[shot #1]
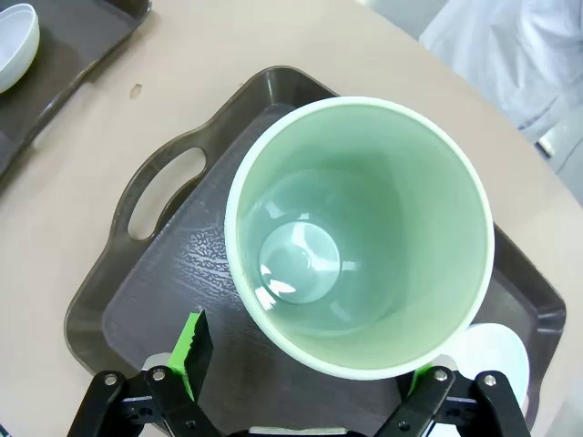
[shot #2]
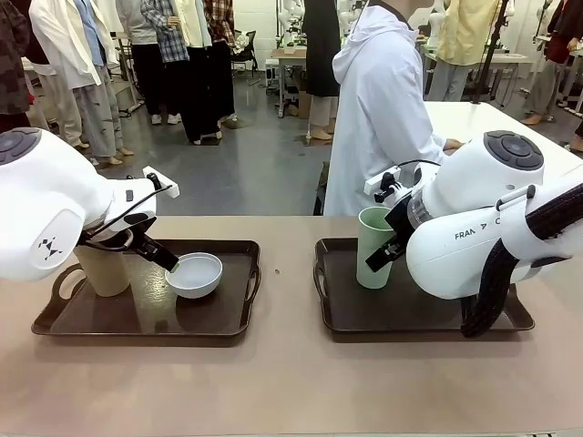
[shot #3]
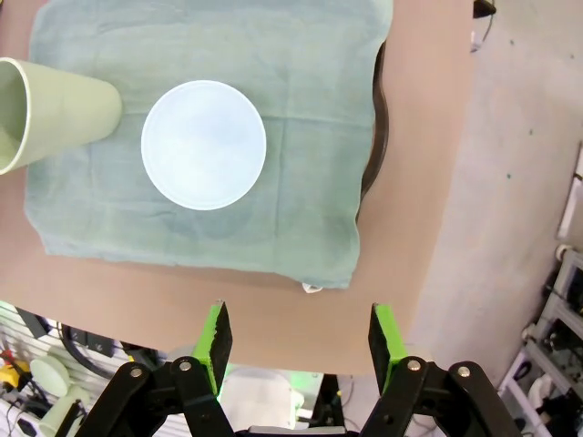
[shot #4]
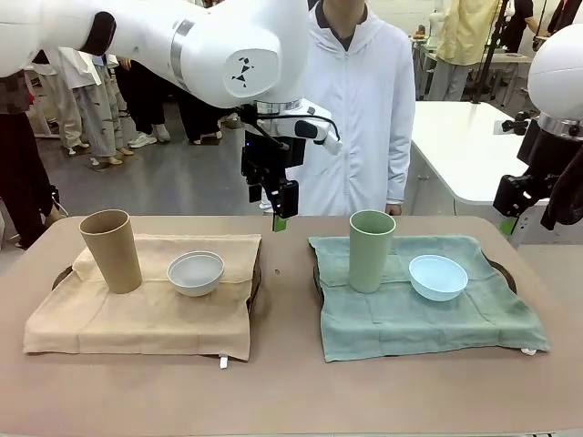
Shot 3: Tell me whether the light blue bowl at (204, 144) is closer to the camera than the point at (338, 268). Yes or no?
yes
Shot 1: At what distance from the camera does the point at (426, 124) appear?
10.3 cm
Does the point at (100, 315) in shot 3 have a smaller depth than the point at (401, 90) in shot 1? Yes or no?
no
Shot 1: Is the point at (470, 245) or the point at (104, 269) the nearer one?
the point at (470, 245)
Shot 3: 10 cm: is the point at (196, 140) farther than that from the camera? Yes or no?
yes
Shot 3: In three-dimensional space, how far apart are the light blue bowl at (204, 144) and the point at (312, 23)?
16.2 cm
